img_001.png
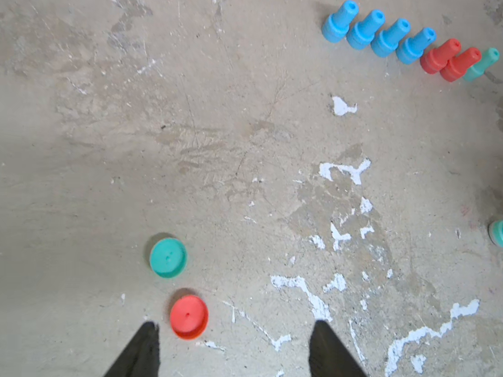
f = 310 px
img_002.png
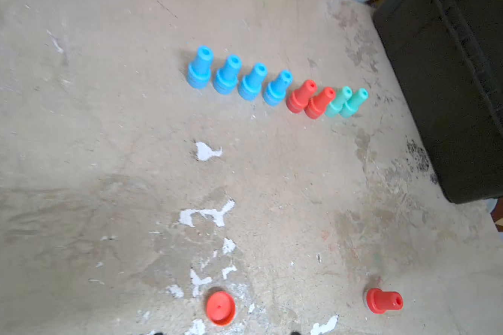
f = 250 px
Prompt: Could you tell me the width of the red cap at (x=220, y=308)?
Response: About 3 centimetres.

